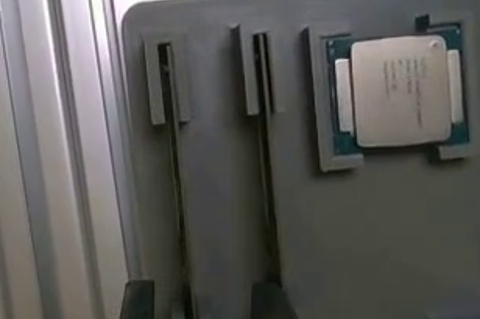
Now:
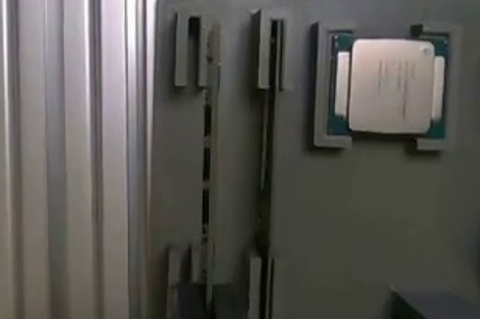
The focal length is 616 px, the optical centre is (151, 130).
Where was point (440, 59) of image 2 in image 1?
[453, 53]
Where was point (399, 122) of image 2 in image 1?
[416, 130]
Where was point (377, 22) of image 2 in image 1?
[377, 19]
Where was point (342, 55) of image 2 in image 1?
[340, 62]
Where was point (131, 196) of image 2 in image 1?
[126, 248]
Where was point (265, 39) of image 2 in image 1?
[248, 58]
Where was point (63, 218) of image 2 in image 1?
[53, 280]
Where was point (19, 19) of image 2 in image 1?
out of view
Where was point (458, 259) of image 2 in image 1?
out of view
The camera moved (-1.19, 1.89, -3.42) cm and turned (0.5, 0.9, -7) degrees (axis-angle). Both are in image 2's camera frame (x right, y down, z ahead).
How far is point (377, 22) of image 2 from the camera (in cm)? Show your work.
Same point in image 1: (377, 19)
Lens distortion: small
With the camera's turn undone = (377, 19) rotated by (-0.5, -0.9, 7) degrees = (377, 53)
Parallax in y = 53 - 22 = 31 px
Pixels from centre = 53 - 130 = -77 px
Depth = (focal length · move down - pixels from centre · move ahead) / parallax = (616 · 1.89 - (-77) · (-3.42)) / 31 = (1164.24 - 263.34) / 31 = 900.9 / 31 = 29.1 cm
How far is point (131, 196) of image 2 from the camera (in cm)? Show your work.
Same point in image 1: (126, 248)
Lens distortion: small
With the camera's turn undone = (126, 248) rotated by (-0.5, -0.9, 7) degrees = (102, 249)
Parallax in y = 249 - 196 = 53 px
Pixels from centre = 249 - 130 = 119 px
Depth = (focal length · move down - pixels from centre · move ahead) / parallax = (616 · 1.89 - 119 · (-3.42)) / 53 = (1164.24 - (-406.98)) / 53 = 1571.22 / 53 = 29.6 cm
